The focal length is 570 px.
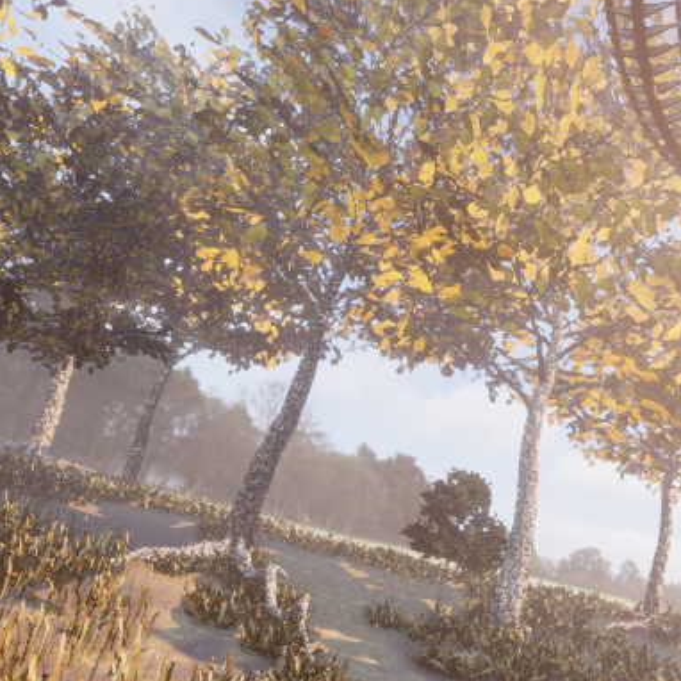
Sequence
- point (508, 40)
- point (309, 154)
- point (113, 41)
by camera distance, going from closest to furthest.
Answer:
point (309, 154)
point (508, 40)
point (113, 41)

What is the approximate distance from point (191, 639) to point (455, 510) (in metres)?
15.0

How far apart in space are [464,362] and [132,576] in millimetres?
23704

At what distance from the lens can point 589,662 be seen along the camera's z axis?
76.4 feet

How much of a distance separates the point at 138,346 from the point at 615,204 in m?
22.6

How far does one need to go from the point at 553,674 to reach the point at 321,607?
31.4 feet

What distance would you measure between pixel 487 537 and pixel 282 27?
25168 millimetres

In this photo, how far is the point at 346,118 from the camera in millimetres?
22553

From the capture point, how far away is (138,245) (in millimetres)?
28208

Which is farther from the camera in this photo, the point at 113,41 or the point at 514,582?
the point at 113,41

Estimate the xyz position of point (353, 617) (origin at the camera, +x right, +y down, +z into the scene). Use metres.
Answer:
(0.71, 11.29, 24.00)

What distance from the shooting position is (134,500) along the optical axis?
38.5 m

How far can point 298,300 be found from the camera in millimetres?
41329

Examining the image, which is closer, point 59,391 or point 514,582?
point 514,582

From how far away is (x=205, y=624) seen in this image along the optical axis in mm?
19339

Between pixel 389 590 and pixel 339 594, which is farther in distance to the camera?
pixel 389 590

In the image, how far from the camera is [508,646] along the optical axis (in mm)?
21589

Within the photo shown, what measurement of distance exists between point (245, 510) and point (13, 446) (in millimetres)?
22711

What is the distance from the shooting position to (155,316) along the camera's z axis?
52.5 meters

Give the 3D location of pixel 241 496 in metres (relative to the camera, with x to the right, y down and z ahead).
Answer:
(-4.71, 7.66, 29.41)

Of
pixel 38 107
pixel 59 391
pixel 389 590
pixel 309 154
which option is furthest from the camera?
pixel 59 391

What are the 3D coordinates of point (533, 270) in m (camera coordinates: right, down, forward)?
(10.05, -3.66, 28.29)

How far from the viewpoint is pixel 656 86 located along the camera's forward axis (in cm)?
1901
